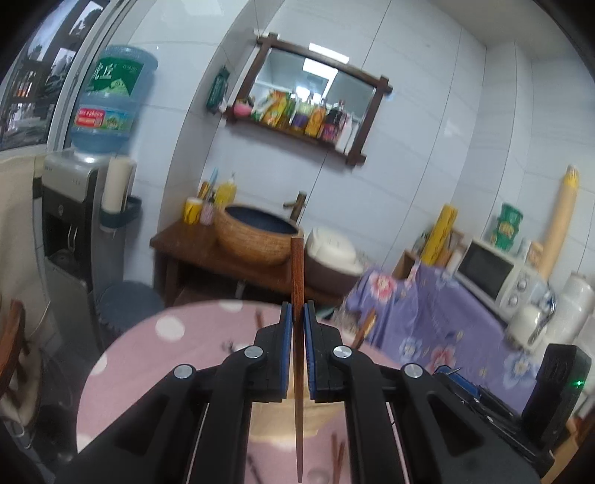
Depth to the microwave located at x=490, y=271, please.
I'd say 75.9 cm.

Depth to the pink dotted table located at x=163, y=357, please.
I'd say 34.8 cm.

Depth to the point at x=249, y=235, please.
I'd say 78.8 cm.

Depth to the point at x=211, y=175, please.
I'd say 105.6 cm.

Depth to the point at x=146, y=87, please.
I'd say 52.8 cm.

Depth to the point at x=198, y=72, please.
I'd say 57.8 cm.

